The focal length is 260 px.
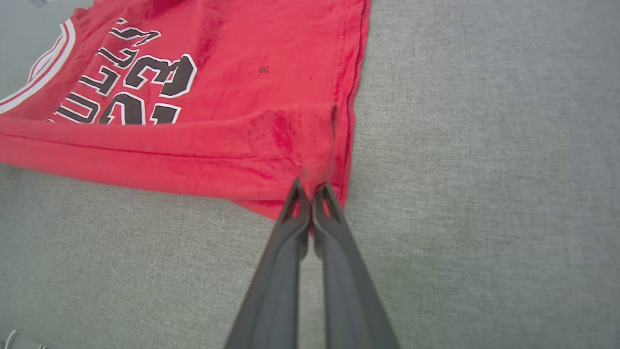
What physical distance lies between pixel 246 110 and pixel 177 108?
0.06 metres

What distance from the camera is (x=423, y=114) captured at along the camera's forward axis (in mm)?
169

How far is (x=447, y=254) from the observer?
0.14 m

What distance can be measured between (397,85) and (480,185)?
8.6cm

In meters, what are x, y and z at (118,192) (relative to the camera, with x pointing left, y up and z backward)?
(0.153, -0.014, -0.197)

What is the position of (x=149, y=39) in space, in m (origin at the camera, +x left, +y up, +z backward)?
(0.169, 0.142, -0.256)

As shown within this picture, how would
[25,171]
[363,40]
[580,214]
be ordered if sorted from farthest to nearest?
[25,171]
[363,40]
[580,214]

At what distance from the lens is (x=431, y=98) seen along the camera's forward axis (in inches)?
6.76

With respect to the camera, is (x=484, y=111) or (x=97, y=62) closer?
(x=484, y=111)

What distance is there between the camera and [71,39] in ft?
0.99

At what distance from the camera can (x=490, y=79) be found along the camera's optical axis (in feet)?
0.56

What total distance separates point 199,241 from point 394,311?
0.421 ft

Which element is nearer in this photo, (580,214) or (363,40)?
(580,214)

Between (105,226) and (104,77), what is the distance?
0.505ft

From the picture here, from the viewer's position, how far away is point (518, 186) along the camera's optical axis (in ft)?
0.47

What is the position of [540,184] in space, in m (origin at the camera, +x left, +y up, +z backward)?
(-0.132, -0.006, -0.142)

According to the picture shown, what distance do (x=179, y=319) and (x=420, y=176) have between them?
17.6cm

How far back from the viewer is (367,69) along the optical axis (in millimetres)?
190

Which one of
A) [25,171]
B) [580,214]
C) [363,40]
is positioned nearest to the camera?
[580,214]

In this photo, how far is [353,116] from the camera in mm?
177

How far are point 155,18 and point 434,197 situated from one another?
337mm

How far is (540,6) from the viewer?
0.19 meters
